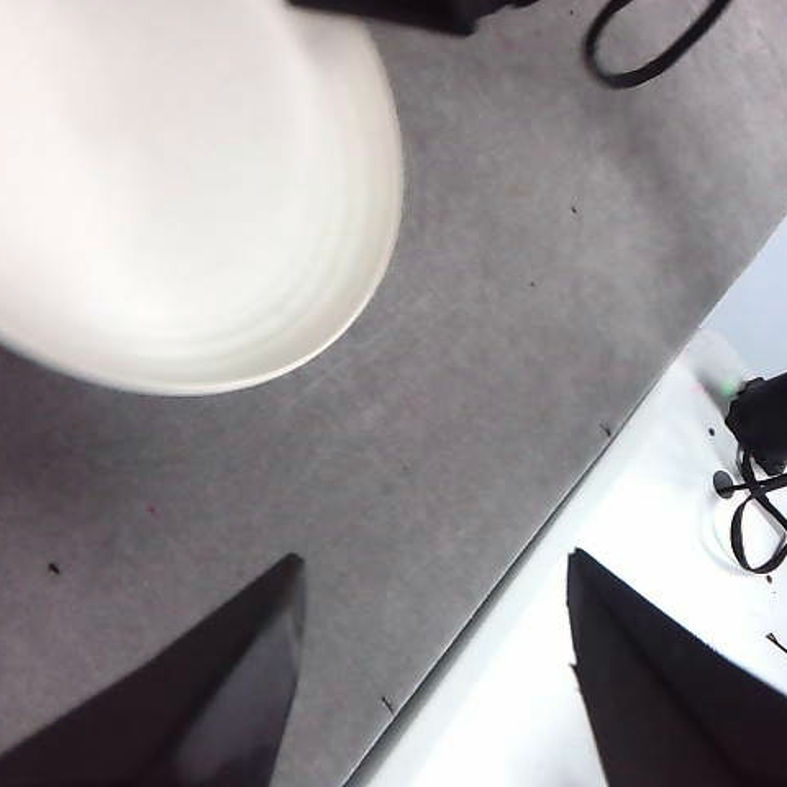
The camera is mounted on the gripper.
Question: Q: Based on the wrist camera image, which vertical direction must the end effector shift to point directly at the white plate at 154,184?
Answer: Up

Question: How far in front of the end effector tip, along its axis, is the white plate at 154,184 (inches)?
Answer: 7.8 inches

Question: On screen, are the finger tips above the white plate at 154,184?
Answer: No

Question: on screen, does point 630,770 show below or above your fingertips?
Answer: Below

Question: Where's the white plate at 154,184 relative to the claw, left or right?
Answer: Left

